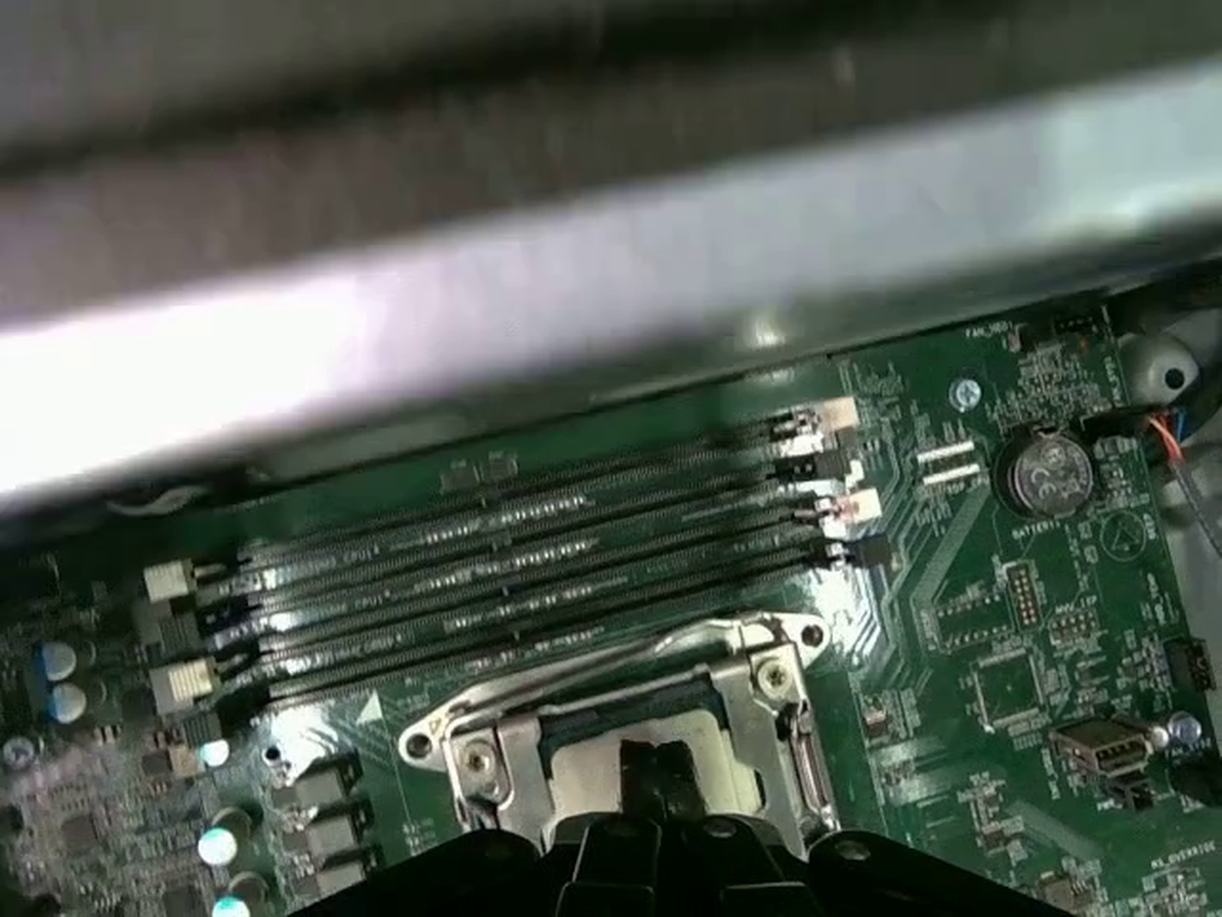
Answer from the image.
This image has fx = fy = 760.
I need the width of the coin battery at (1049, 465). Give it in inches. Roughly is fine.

1 inch

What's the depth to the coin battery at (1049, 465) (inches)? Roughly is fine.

7 inches

